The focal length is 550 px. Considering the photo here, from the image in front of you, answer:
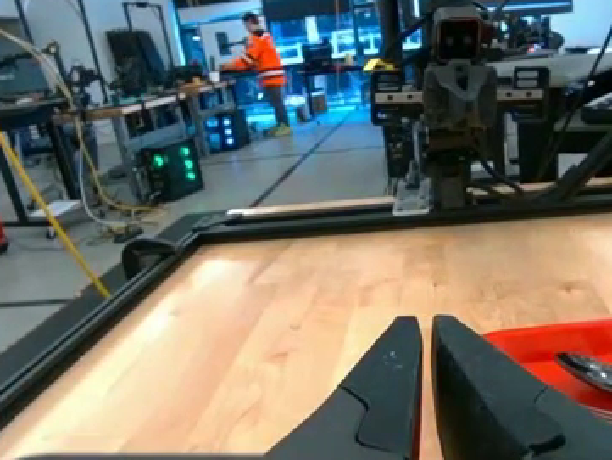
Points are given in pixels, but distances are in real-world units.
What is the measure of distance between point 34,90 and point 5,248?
3.989 feet

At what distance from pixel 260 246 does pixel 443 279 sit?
295 millimetres

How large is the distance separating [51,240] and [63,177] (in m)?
0.642

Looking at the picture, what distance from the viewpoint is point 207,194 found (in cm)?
467.8

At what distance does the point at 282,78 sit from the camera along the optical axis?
5.672 metres

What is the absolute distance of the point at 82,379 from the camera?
50.7 cm

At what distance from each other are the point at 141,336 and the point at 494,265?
378mm

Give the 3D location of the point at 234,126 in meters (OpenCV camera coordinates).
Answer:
(-0.715, -1.066, 5.883)

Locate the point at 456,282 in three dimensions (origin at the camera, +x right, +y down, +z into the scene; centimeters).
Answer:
(16.0, 5.6, 56.5)

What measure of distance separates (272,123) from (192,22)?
1259 millimetres

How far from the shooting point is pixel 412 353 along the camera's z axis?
86 mm

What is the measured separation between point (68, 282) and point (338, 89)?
3.420 meters

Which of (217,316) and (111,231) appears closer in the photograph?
(217,316)

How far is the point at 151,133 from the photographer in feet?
17.031

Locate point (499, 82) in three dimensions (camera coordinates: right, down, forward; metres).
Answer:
(0.205, -0.157, 0.568)

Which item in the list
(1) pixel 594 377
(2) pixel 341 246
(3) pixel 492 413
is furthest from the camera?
(2) pixel 341 246

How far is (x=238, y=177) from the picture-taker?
5.013 m

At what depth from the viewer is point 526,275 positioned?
21.65 inches

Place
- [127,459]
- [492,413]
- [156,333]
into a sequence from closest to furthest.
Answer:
[127,459] → [492,413] → [156,333]

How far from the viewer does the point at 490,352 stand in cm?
8.4

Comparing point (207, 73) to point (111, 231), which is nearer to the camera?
point (111, 231)

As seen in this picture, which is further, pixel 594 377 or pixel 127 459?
pixel 594 377

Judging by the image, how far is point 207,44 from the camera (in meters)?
5.778
